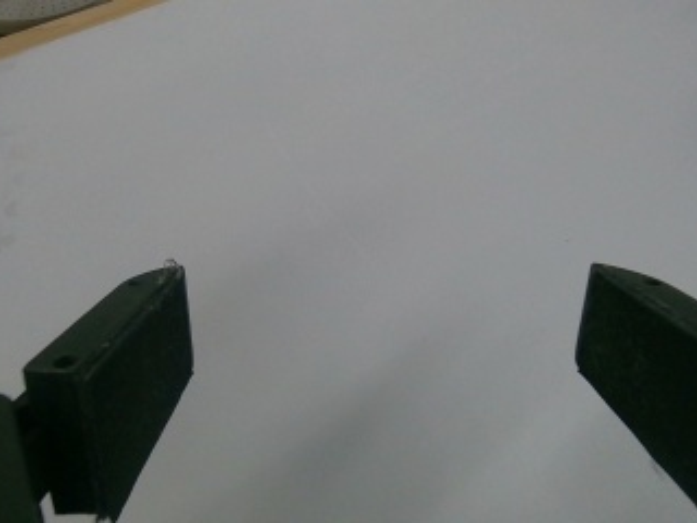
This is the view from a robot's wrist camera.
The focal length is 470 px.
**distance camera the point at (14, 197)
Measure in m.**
0.231 metres

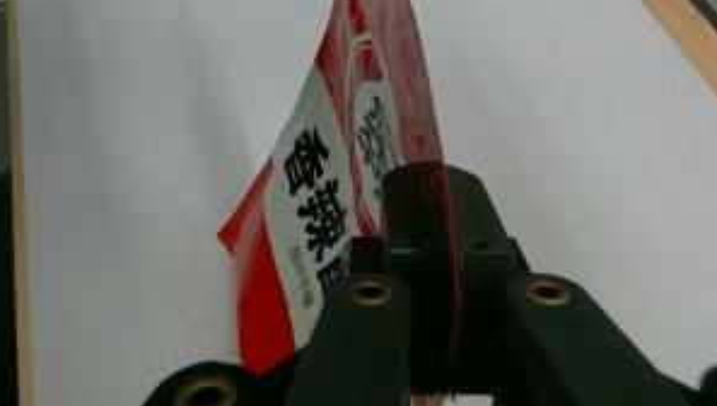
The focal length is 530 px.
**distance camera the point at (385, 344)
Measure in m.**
0.063 metres

